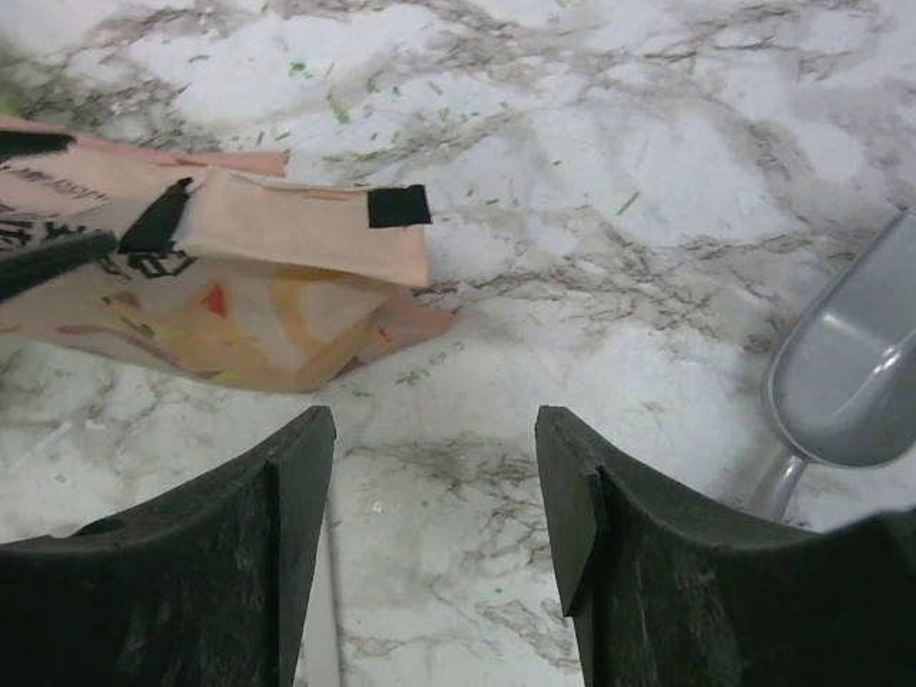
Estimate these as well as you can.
If the gripper shifted slightly right, as seen from its camera, would its distance to the marble near (650, 172) become larger or smaller? -> smaller
If the hand sits mid-frame, which side of it, right or left, has less room to spare because of the marble near (650, 172)? -> right
Is a leftward sweep from the image centre the one that risks meeting the bag near (246, 282)? -> yes
